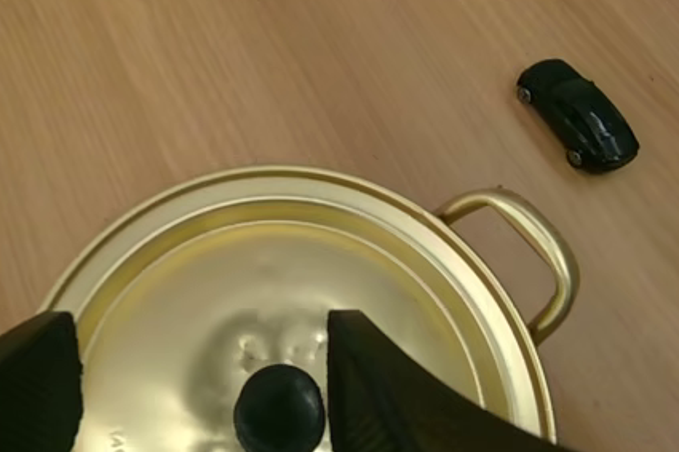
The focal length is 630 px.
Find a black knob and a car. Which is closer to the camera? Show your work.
Black knob: at (280, 408), depth ≈ 16.7 cm
Car: at (599, 141), depth ≈ 29.4 cm
Comparison: 16.7 < 29.4
Closer: black knob
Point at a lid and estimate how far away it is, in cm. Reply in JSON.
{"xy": [202, 299], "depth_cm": 21.4}
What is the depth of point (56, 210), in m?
0.301
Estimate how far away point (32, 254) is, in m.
0.291
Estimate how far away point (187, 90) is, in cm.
33.0
